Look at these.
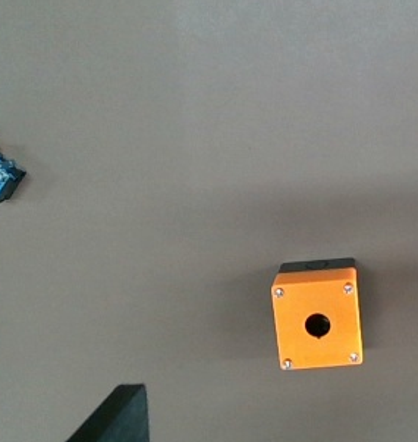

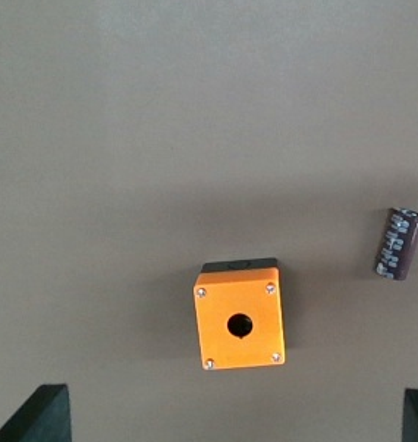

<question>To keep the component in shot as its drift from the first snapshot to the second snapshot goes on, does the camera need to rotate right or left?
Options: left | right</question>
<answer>left</answer>
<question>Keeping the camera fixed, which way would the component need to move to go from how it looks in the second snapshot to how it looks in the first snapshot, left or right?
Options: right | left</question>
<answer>right</answer>
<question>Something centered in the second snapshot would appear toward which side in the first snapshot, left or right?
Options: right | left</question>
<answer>right</answer>
